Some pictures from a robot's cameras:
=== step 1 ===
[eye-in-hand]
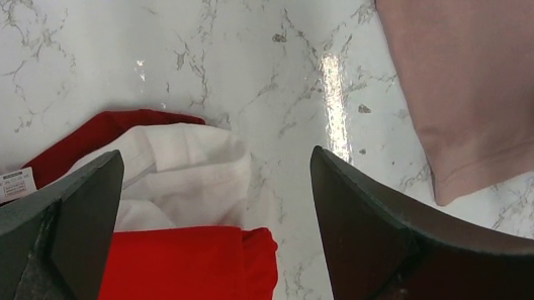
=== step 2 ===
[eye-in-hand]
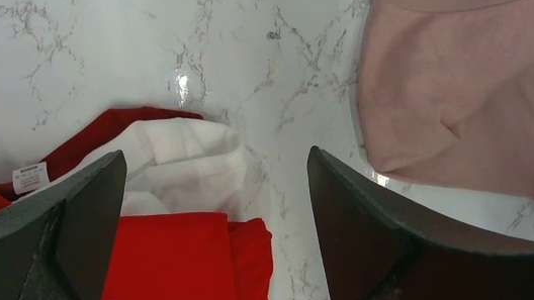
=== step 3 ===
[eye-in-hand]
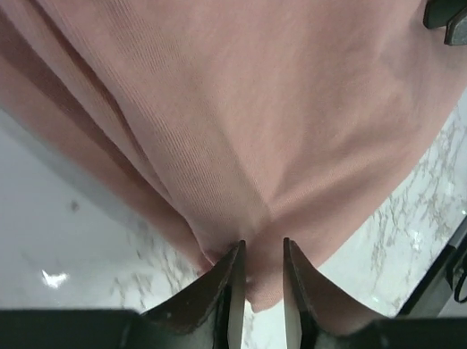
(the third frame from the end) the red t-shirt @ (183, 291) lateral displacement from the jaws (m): 0.018 left
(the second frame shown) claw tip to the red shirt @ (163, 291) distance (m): 0.120
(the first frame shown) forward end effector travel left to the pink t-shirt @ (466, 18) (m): 0.158
